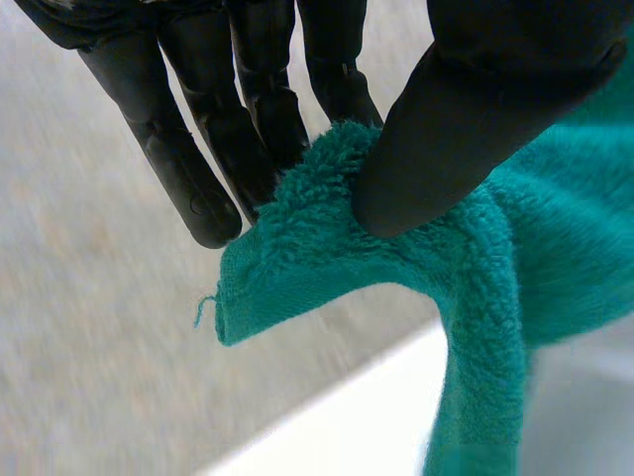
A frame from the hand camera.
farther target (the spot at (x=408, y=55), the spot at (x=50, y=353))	the spot at (x=408, y=55)
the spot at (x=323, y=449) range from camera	50.7 cm
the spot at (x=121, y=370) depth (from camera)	59.8 cm
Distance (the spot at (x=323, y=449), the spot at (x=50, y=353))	42.7 cm
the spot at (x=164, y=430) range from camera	60.5 cm
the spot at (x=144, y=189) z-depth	63.3 cm
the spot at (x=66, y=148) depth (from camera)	61.0 cm
